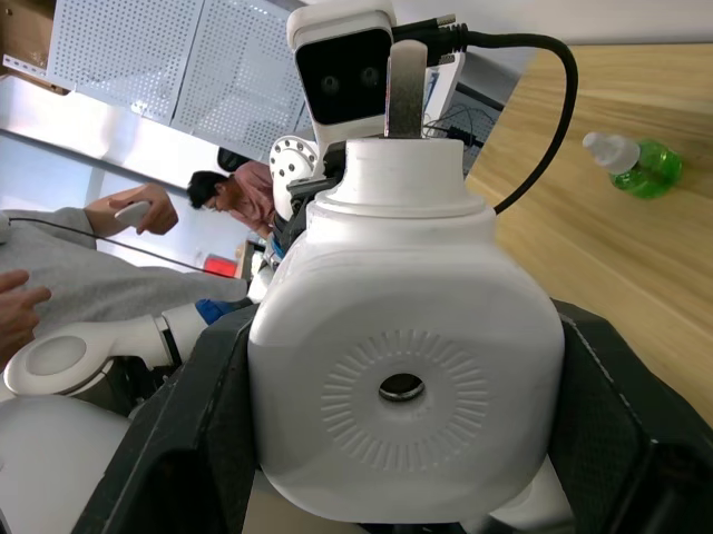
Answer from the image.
Perspective aside, which is smaller, the bottle or the white cap at (615, 152)?

white cap

Keeping the camera still, which direction would the bottle have to move to be centred left-to-right in the image? Answer left or right.

left

Measured from the camera's view, what's the offset of the bottle at (644, 169) from the white cap at (615, 152) in left/right, up/down and forward/back? Report lengths in inches.

right by 1.1, then down by 0.5, then forward by 0.2

